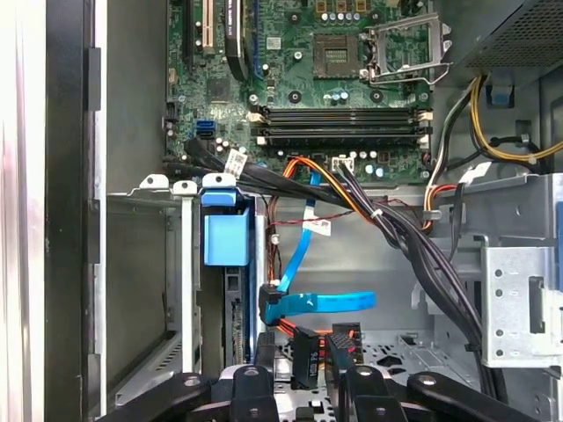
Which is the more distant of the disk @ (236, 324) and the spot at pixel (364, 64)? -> the spot at pixel (364, 64)
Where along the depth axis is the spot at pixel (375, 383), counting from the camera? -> 4.3 inches
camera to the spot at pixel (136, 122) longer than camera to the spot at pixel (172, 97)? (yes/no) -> no
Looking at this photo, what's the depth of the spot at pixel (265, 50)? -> 12.8 inches
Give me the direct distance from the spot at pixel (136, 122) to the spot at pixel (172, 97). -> 3.0 inches
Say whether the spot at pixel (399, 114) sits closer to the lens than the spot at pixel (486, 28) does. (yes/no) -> no
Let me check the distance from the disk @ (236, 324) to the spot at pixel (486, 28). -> 10.2 inches
